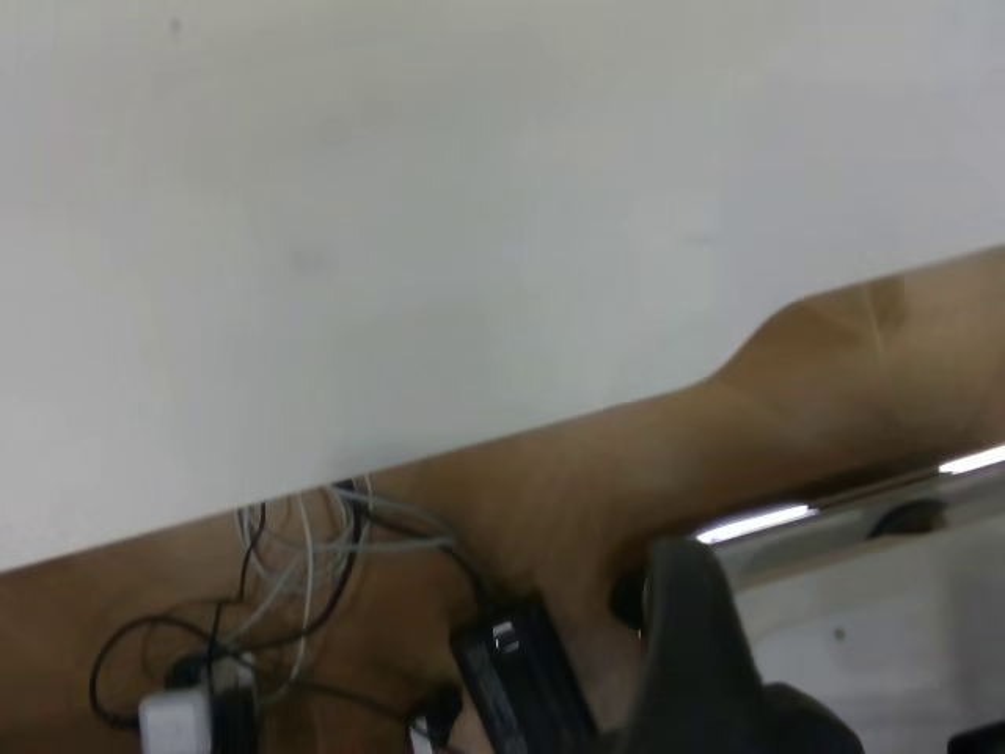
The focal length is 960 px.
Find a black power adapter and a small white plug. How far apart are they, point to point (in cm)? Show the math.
Black power adapter: pixel (518, 680), depth ≈ 110.5 cm
Small white plug: pixel (178, 721), depth ≈ 102.5 cm
Gap in the image plane ≈ 36.0 cm
Depth gap = 110.5 − 102.5 = 8.0 cm
Total distance = √(gap in the image plane² + depth gap²) = √(36.0² + 8.0²) = 36.9 cm
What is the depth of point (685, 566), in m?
0.115
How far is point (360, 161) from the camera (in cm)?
43.1
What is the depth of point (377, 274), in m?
0.431
